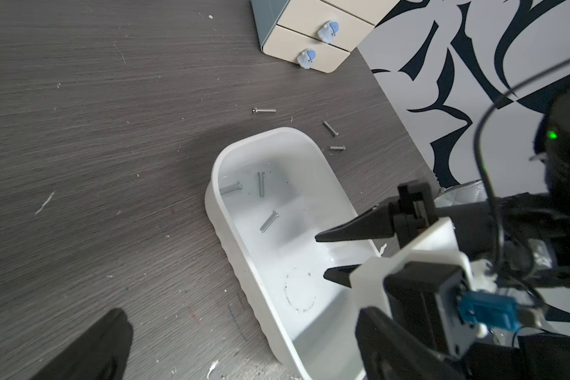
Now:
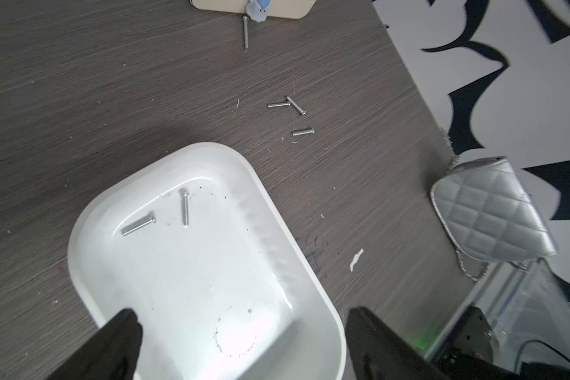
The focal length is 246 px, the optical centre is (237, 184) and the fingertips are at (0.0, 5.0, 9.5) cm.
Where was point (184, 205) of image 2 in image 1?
[260, 181]
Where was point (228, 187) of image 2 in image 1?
[292, 173]
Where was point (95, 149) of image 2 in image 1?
[199, 129]
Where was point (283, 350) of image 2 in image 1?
[336, 313]
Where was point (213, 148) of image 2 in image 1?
[293, 133]
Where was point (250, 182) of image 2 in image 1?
[318, 164]
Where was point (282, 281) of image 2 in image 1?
[333, 255]
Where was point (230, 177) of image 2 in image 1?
[298, 162]
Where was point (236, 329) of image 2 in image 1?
[300, 287]
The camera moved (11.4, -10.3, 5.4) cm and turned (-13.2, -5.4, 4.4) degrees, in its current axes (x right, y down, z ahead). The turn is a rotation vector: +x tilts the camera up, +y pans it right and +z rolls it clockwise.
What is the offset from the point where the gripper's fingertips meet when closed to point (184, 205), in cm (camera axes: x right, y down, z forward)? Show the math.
In image 1: (260, 181)
Lens distortion: small
Corrected for the turn = (260, 181) rotated by (13.2, 5.4, -4.4) degrees = (282, 120)
Shift in x = 282 - 184 = 98 px
Pixels from centre = 282 - 237 = 45 px
Depth = (focal length * move right - pixels from centre * move ahead) / shift = (246 * 11.4 - 45 * 5.4) / 98 = (2804.4 - 243) / 98 = 2561.4 / 98 = 26.1 cm
Right of the camera = (x - centre x) * depth / focal length = (184 - 237) * 26.1 / 246 = -5.6 cm
Down from the camera = (y - centre y) * depth / focal length = (205 - 184) * 26.1 / 246 = 2.2 cm
From the fingertips = (right, down, depth) - fingertips = (-5.6, 2.2, 26.1) - (0.0, 5.0, 9.5) = (-5.6, -2.8, 16.6) cm
If I closed now, would that point be between the fingertips? no
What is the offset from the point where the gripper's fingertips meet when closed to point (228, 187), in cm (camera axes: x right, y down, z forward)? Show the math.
In image 1: (292, 173)
Lens distortion: small
Corrected for the turn = (292, 173) rotated by (13.2, 5.4, -4.4) degrees = (316, 108)
Shift in x = 316 - 228 = 88 px
Pixels from centre = 316 - 237 = 79 px
Depth = (focal length * move right - pixels from centre * move ahead) / shift = (246 * 11.4 - 79 * 5.4) / 88 = (2804.4 - 426.6) / 88 = 2377.8 / 88 = 27.0 cm
Right of the camera = (x - centre x) * depth / focal length = (228 - 237) * 27.0 / 246 = -1.0 cm
Down from the camera = (y - centre y) * depth / focal length = (187 - 184) * 27.0 / 246 = 0.3 cm
From the fingertips = (right, down, depth) - fingertips = (-1.0, 0.3, 27.0) - (0.0, 5.0, 9.5) = (-1.0, -4.7, 17.5) cm
If I closed now, would that point be between the fingertips? no
